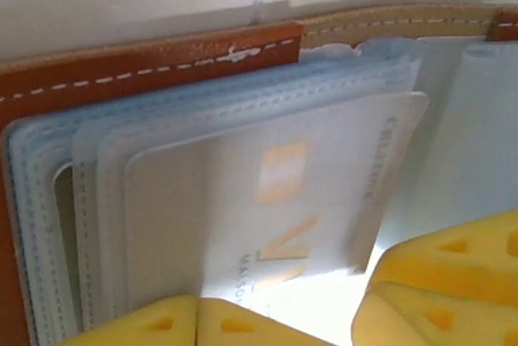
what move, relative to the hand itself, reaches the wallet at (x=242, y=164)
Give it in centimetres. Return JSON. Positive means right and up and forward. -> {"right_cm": 0.7, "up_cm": 3.1, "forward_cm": 0.1}
